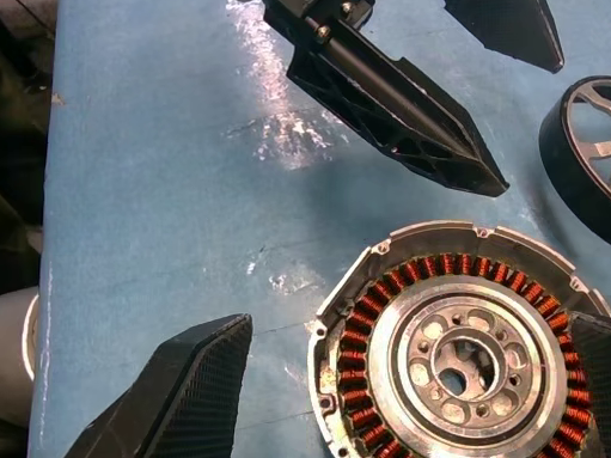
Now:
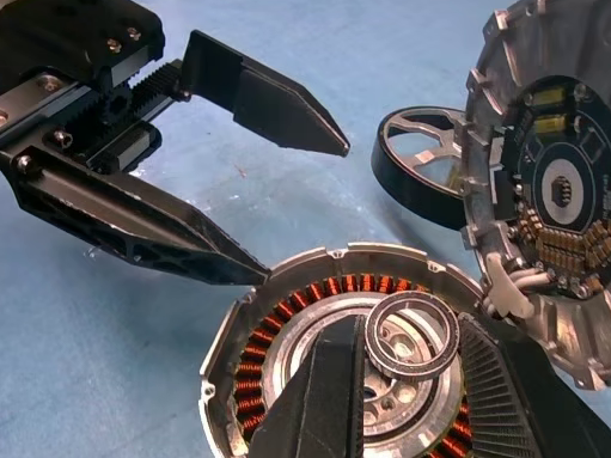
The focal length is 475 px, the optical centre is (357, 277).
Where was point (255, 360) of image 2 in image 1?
[368, 314]
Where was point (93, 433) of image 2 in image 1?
[199, 320]
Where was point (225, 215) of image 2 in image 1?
hidden
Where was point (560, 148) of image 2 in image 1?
out of view
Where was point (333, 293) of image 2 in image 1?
[463, 272]
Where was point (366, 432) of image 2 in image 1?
[456, 430]
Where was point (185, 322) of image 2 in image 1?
[303, 240]
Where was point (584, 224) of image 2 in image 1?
out of view
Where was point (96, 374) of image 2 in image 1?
[211, 264]
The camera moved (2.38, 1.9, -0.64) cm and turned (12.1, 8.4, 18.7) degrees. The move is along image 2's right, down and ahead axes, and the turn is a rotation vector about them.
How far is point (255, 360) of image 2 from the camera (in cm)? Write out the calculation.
In image 1: (368, 314)
Lens distortion: small
With the camera's turn undone = (368, 314) rotated by (-12.1, -8.4, -18.7) degrees = (327, 423)
Disparity in x = 327 − 255 = 72 px
Pixels from centre = 327 − 357 = -30 px
Depth = (focal length × move right − pixels from centre × move ahead) ÷ disparity = (475 × 2.38 − (-30) × (-0.64)) ÷ 72 = (1130.5 − 19.2) ÷ 72 = 1111.3 ÷ 72 = 15.4 cm
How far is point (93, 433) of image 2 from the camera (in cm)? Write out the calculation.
In image 1: (199, 320)
Lens distortion: small
With the camera's turn undone = (199, 320) rotated by (-12.1, -8.4, -18.7) degrees = (149, 497)
Disparity in y = 497 − 433 = 64 px
Pixels from centre = 497 − 277 = 220 px
Depth = (focal length × move down − pixels from centre × move ahead) ÷ disparity = (475 × 1.9 − 220 × (-0.64)) ÷ 64 = (902.5 − (-140.8)) ÷ 64 = 1043.3 ÷ 64 = 16.3 cm
